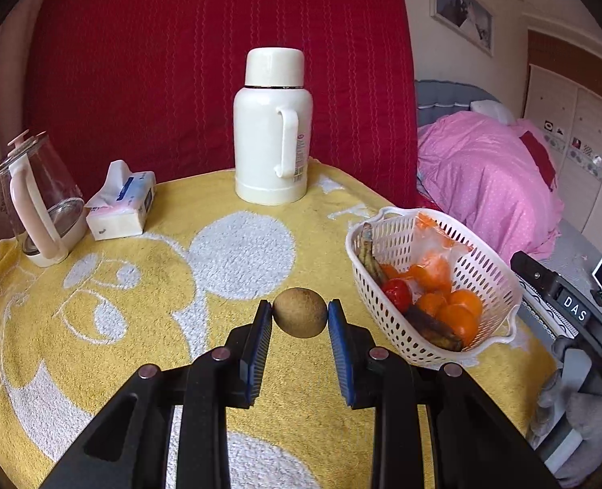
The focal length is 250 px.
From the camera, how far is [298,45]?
2.322 feet

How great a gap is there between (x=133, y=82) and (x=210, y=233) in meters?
0.722

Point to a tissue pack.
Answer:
(121, 204)

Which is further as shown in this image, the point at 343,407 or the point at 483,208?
the point at 483,208

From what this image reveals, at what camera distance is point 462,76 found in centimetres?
135.7

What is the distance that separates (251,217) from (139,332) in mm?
220

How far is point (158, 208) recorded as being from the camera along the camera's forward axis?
1.173ft

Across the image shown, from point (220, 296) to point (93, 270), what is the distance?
19.1cm

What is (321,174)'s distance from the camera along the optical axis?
474 mm

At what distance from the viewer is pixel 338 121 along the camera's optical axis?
887mm

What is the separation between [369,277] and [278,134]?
0.235m

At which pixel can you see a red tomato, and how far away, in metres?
(397,292), 0.174 metres

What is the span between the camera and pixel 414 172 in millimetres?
1118

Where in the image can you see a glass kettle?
[41,204]

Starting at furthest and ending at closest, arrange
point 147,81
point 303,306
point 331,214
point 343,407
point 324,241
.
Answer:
point 147,81 > point 331,214 > point 324,241 > point 343,407 > point 303,306

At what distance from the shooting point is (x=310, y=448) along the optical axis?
13.5 centimetres

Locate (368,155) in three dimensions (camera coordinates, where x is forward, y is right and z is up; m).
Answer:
(0.985, 0.290, 0.383)

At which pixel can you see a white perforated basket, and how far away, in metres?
[491,276], 0.213 metres

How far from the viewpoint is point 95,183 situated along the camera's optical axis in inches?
25.04

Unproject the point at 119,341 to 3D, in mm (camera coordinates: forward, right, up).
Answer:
(182, -178, -96)

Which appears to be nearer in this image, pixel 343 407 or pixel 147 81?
pixel 343 407

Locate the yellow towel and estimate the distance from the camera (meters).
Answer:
[181,300], 0.231 meters

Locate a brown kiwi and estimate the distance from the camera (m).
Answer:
[300, 312], 0.117 m
